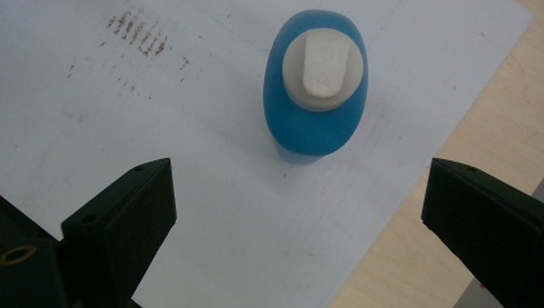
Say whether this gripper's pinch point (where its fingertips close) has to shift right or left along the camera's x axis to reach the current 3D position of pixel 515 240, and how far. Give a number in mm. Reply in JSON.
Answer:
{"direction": "right", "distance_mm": 47}

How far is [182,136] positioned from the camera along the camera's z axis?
0.305 metres

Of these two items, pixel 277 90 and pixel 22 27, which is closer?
pixel 277 90

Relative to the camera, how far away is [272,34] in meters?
0.305

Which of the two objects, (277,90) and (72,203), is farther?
(72,203)

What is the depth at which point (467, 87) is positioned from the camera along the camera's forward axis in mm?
293

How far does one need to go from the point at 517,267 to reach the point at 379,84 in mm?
261

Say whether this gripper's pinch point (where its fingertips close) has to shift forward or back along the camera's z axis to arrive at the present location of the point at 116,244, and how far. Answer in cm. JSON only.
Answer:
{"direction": "back", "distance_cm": 4.9}

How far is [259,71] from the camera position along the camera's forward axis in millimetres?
304

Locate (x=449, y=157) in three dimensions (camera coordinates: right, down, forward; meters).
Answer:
(0.187, 0.004, 0.291)

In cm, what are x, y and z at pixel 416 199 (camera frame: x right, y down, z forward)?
(15.2, 4.8, 29.1)

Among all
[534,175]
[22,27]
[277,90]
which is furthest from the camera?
[22,27]

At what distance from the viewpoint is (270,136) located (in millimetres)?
301

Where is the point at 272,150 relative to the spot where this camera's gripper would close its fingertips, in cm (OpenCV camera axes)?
(-0.8, -1.0, 18.7)

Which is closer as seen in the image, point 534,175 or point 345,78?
point 345,78

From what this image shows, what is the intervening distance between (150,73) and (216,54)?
7.6 centimetres

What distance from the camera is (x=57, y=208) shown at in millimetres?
308

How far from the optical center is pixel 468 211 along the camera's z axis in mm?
77

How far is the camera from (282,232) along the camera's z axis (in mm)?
295

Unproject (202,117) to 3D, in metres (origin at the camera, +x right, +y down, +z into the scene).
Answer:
(-0.076, -0.040, 0.305)

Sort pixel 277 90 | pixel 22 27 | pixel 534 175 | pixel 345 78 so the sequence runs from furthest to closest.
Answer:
pixel 22 27
pixel 534 175
pixel 277 90
pixel 345 78

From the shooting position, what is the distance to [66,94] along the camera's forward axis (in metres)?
0.314

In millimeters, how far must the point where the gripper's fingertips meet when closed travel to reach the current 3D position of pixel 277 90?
44

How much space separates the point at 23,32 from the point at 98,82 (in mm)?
107

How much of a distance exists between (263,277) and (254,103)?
0.186 meters

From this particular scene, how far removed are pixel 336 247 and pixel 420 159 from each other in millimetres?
127

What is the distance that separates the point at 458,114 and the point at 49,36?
1.516 feet
